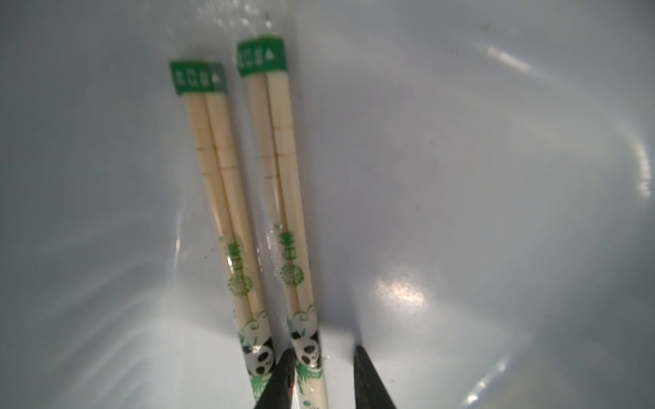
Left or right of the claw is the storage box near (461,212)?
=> Right
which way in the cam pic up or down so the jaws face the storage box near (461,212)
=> Up
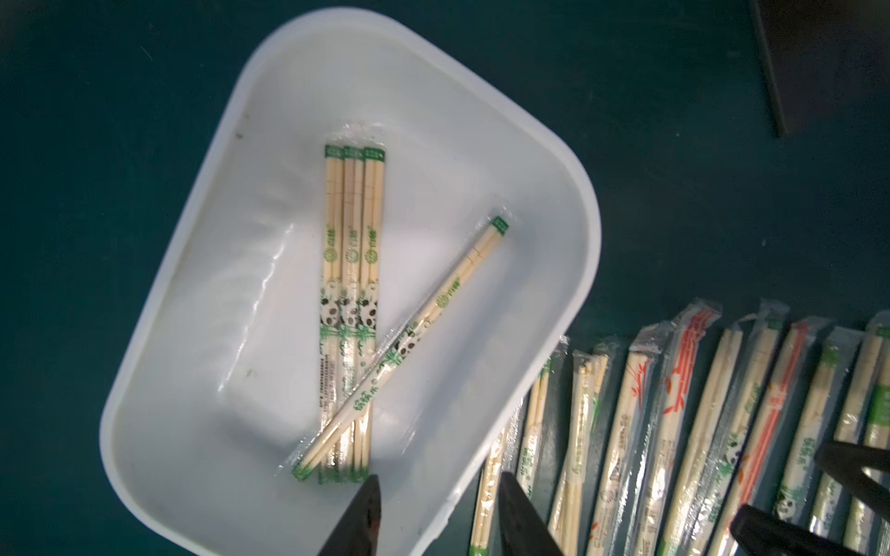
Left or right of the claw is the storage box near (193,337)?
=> Left
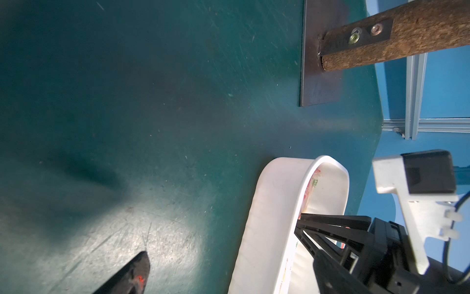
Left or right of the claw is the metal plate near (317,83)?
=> Right
